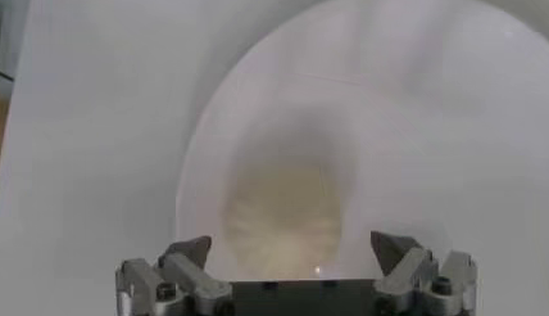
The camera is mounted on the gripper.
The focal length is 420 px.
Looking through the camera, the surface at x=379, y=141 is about 303 mm away.
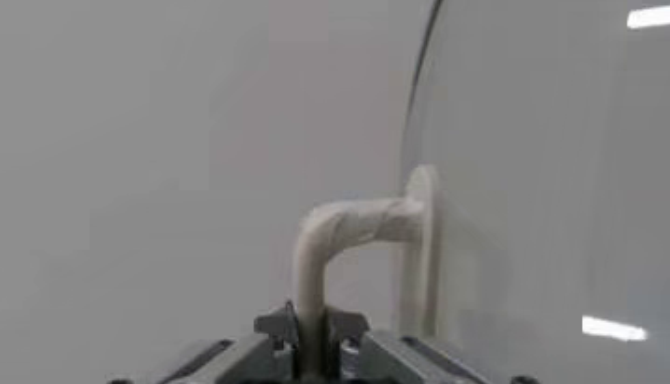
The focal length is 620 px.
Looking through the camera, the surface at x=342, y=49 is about 569 mm away.
